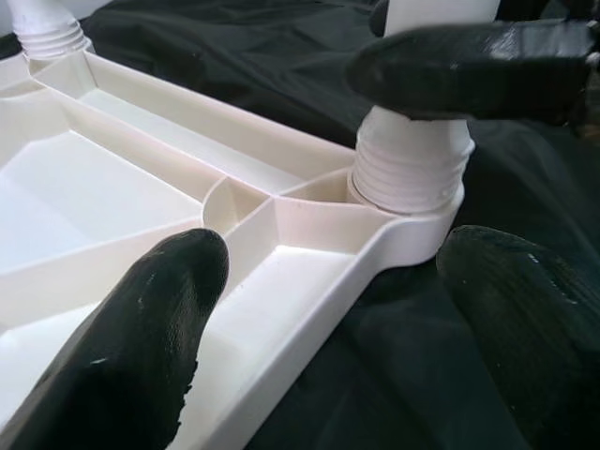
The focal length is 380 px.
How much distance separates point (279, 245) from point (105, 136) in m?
0.17

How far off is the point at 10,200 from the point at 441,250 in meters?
0.30

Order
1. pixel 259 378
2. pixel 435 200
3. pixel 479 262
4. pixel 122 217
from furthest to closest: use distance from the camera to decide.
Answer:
1. pixel 122 217
2. pixel 435 200
3. pixel 259 378
4. pixel 479 262

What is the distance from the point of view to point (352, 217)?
0.617ft

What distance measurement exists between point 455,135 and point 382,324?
0.10m

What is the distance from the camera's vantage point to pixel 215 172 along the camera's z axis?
215mm

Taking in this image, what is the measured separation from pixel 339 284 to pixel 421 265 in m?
0.07

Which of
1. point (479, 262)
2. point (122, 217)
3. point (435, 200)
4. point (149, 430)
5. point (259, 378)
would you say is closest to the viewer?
point (149, 430)

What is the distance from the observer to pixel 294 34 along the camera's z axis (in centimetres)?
50.7

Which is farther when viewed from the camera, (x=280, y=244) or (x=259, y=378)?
(x=280, y=244)

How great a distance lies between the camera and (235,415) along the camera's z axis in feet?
0.43

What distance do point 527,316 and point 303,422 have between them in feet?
0.40

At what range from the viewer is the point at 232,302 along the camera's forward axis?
0.18m

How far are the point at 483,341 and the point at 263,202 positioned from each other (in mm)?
130

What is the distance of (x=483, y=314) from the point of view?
0.261ft

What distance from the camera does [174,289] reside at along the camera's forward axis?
7.0 cm

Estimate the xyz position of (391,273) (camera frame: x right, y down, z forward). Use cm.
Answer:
(4.9, 2.8, 21.3)

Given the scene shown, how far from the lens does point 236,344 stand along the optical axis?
166 mm

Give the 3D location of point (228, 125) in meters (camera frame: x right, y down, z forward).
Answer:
(-0.056, -0.073, 0.284)

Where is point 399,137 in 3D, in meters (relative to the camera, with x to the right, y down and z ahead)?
(0.041, -0.037, 0.164)

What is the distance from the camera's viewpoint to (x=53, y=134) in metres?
0.31

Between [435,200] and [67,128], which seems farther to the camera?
[67,128]

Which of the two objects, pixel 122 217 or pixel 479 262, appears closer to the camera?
pixel 479 262
